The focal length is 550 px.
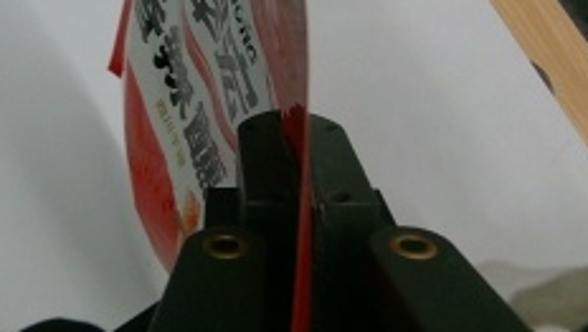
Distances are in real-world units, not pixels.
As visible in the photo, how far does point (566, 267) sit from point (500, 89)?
13.3 centimetres

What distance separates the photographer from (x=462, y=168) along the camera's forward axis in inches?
15.82

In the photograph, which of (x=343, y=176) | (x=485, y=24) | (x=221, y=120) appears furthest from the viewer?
(x=485, y=24)

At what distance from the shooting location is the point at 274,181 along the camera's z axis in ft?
0.282

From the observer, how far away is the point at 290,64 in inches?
3.69

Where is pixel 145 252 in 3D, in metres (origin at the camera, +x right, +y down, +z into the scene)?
(-0.086, 0.050, 0.315)

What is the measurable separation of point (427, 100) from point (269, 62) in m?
0.318

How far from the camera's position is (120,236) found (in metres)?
0.313

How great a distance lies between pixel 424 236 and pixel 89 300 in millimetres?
267

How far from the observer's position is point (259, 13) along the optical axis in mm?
105

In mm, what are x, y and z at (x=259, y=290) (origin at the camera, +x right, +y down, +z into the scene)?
(-4, 14, 65)

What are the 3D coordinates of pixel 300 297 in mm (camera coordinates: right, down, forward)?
(1, 17, 75)

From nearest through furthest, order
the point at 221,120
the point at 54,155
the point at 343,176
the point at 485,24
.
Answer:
the point at 343,176 < the point at 221,120 < the point at 54,155 < the point at 485,24

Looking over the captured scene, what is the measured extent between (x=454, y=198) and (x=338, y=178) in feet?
1.066

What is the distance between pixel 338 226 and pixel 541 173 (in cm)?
38.6

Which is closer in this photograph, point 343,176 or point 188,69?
point 343,176

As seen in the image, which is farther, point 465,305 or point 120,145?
point 120,145

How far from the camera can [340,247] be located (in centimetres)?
7.8

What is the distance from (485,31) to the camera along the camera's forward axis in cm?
43.9

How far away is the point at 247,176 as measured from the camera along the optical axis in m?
0.087

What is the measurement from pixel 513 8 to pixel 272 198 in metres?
0.463

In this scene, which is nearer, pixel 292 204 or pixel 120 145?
pixel 292 204

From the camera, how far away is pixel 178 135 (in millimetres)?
179
